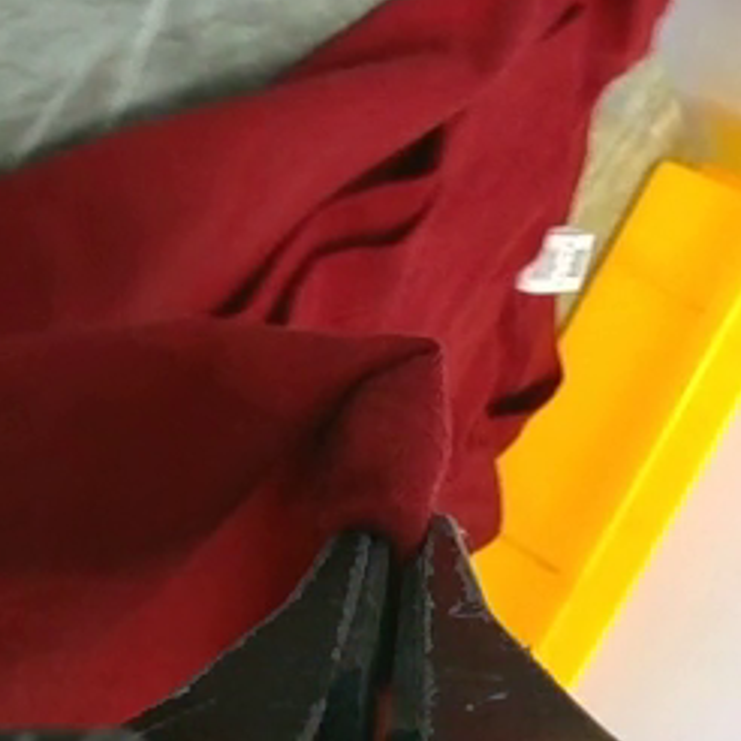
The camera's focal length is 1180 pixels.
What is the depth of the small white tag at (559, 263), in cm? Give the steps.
Physical size ~ 2.5 cm
Edge pixels: (544, 294), (576, 230)
Size in the image = sqrt((576 - 544)**2 + (294 - 230)**2) = 72 px
Distance = focal length * physical size / size in the image = 1180 * 2.5 / 72 = 41.0 cm
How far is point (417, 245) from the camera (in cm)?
26.8
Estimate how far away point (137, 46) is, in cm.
18.4
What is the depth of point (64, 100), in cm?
17.7
